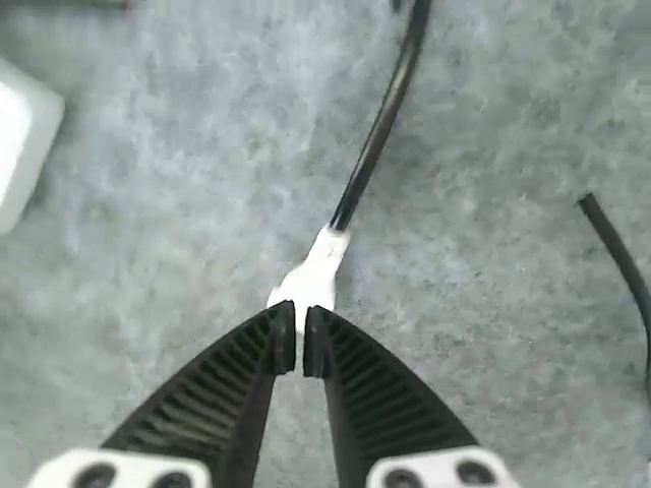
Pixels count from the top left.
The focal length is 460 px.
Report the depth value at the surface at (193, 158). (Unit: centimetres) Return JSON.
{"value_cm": 14.7}
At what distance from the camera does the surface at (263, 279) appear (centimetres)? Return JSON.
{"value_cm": 16.5}
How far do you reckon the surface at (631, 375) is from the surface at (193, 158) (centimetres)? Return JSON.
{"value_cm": 18.4}
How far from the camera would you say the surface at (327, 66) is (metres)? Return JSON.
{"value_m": 0.136}
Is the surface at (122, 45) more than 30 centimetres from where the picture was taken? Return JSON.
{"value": false}
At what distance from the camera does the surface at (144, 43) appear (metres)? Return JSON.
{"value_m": 0.134}
